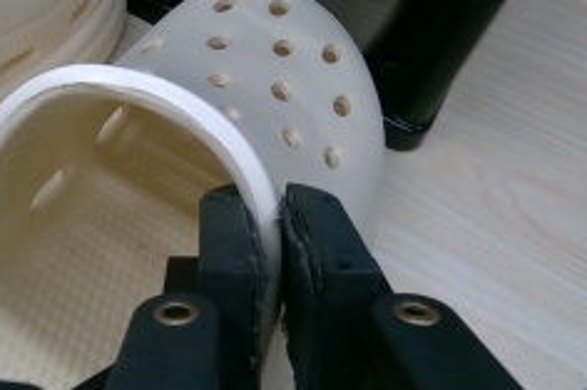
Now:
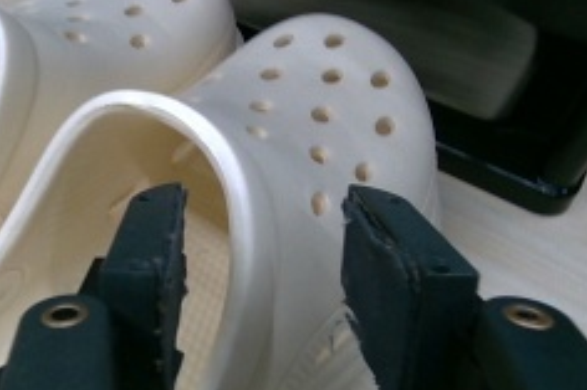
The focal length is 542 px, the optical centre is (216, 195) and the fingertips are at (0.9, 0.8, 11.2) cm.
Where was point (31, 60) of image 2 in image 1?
out of view
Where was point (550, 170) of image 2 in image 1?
[409, 107]
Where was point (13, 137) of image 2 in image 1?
out of view
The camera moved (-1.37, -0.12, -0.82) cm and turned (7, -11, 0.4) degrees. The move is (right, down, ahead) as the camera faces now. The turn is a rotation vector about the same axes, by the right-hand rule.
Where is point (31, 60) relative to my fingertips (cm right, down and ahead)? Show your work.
In image 1: out of view, so can't triangulate
Depth by eye ≈ 16.2 cm
Right of the camera = (x - centre x) * depth / focal length = (31 - 216) * 16.2 / 542 = -5.5 cm
Down from the camera = (y - centre y) * depth / focal length = (60 - 195) * 16.2 / 542 = -4.0 cm
From the fingertips = (right, down, depth) - fingertips = (-5.5, -4.0, 16.2) - (0.9, 0.8, 11.2) = (-6.4, -4.8, 5.0) cm
Between the fingers? no
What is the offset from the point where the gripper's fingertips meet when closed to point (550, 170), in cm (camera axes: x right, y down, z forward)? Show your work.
In image 1: (409, 107)
Lens distortion: small, but the parallax is too slight for a reliable depth
Depth by eye ≈ 21.7 cm
Right of the camera = (x - centre x) * depth / focal length = (550 - 216) * 21.7 / 542 = 13.4 cm
Down from the camera = (y - centre y) * depth / focal length = (170 - 195) * 21.7 / 542 = -1.0 cm
From the fingertips = (right, down, depth) - fingertips = (13.4, -1.0, 21.7) - (0.9, 0.8, 11.2) = (12.5, -1.8, 10.5) cm
Between the fingers? no
